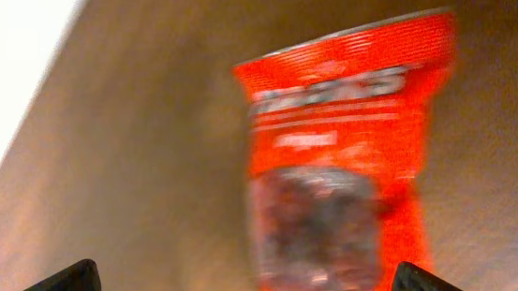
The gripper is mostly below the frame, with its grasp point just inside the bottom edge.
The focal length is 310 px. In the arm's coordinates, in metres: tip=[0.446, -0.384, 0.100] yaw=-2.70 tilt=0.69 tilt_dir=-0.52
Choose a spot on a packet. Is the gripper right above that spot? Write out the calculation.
Packet: at (339, 91)
Spot straight below the gripper: (316, 242)
Gap right in the image ~ 0.016 m
Gap up in the image ~ 0.093 m
Image right, in the arm's axes = (cos(yaw), sin(yaw)) = (cos(-2.70), sin(-2.70)) = (-0.904, -0.427)
Image up, in the arm's axes = (-sin(yaw), cos(yaw)) = (0.427, -0.904)
Move = gap right * image right + gap up * image up = 0.016 * (-0.904, -0.427) + 0.093 * (0.427, -0.904) = (0.025, -0.091) m
New position = tip + move = (0.446, -0.384) + (0.025, -0.091) = (0.471, -0.475) m
Distance to move = sqrt(0.025**2 + (-0.091)**2) = 0.094 m
Lined up (within 0.02 m)? 0.094 >= 0.02, so no
